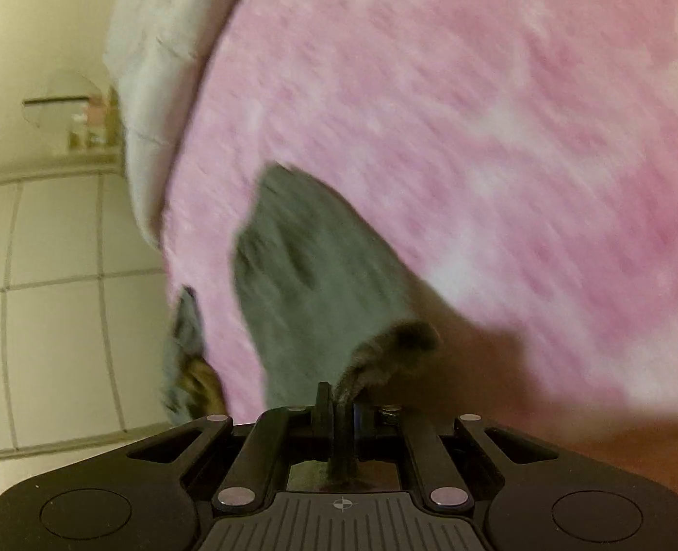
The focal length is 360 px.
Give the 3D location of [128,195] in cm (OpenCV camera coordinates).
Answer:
(-128.7, -51.8, 195.1)

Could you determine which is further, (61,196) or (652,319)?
(61,196)

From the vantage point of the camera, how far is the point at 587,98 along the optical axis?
0.156 metres

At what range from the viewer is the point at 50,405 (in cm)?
124.9

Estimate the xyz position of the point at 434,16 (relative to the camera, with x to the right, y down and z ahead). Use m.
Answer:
(0.076, -0.215, 0.237)

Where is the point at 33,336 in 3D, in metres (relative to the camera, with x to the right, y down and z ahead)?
(-1.533, 0.256, 1.335)

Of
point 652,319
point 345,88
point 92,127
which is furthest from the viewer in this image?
point 92,127

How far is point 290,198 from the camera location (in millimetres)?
392

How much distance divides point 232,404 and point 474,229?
1.910 feet

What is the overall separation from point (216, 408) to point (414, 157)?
0.588m

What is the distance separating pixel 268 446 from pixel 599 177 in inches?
7.98

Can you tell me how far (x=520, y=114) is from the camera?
0.195 m

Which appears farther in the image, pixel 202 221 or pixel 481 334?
pixel 202 221

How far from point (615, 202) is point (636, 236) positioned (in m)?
0.022

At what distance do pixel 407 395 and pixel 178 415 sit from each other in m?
0.622

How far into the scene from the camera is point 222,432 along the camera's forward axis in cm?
8.3

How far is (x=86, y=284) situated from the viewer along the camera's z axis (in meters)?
1.608

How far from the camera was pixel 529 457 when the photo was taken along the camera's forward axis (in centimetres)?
6.9

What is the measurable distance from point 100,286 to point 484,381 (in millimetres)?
1971

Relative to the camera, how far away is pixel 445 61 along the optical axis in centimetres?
23.8

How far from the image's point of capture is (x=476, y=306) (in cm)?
23.6

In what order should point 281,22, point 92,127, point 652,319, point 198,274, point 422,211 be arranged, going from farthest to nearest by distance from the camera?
point 92,127
point 198,274
point 281,22
point 422,211
point 652,319

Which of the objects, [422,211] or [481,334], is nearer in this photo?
[481,334]
